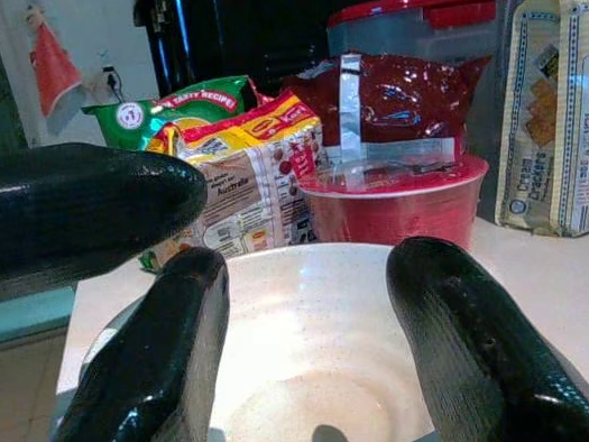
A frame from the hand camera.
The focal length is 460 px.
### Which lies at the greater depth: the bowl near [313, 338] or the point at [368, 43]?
The point at [368, 43] is deeper.

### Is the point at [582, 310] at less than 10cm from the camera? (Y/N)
N.

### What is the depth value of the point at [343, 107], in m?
Roughly 0.395m.

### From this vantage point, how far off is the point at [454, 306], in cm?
The point at [454, 306] sits about 7.2cm away.

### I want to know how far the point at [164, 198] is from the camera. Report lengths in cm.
Somewhere near 10.3cm.

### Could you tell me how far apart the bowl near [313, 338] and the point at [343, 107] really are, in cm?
About 23.1cm, straight-line.

